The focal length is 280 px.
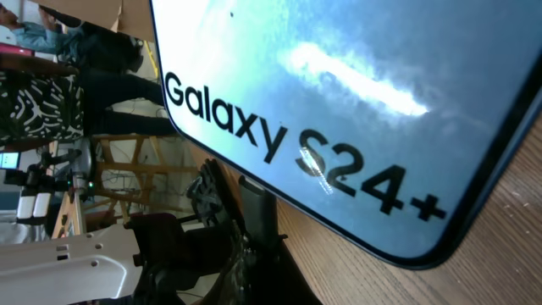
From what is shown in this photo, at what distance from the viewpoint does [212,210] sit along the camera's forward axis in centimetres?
44.8

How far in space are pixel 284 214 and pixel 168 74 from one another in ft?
1.047

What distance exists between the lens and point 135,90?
1.689 meters

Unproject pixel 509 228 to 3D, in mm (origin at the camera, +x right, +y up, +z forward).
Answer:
(183, -58, 207)

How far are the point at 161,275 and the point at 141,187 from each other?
2.189 meters

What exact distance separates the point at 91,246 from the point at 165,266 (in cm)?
7.7

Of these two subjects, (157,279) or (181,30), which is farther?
(157,279)

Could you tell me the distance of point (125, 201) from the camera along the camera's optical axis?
2149 millimetres

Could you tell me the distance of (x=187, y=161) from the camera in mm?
2377

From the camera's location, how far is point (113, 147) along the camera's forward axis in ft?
8.192

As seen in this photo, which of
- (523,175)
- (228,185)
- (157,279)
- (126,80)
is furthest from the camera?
(126,80)

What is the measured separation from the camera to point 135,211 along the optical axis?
86.38 inches

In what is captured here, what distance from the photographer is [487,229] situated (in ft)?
0.708

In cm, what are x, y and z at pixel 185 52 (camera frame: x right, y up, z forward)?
(-2.1, 2.5, 6.9)

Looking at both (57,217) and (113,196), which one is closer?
(57,217)

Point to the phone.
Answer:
[356, 110]

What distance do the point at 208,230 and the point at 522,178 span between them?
337mm

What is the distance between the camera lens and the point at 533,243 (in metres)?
0.197
